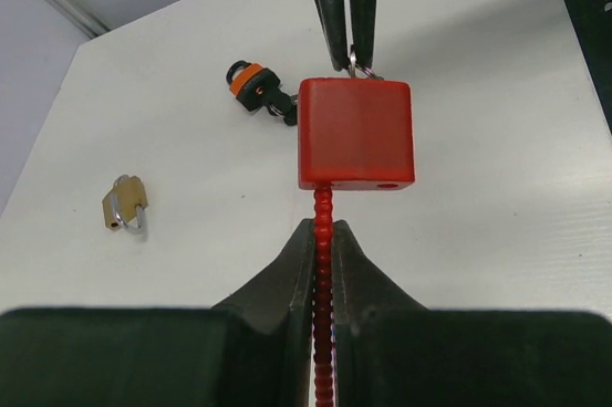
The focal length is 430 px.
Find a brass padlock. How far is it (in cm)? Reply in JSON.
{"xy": [125, 201], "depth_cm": 44.3}
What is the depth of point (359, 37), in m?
0.130
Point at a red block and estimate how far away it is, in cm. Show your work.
Location: (354, 121)
Edge pixels: (299, 134), (412, 134)
Apparent span = 412 - 299 = 113 px
Physical span ≈ 3.2 cm
Depth = focal length × physical span / apparent span = 430 × 3.2 / 113 = 12.2 cm
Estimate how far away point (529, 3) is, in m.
0.362
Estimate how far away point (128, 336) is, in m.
0.033
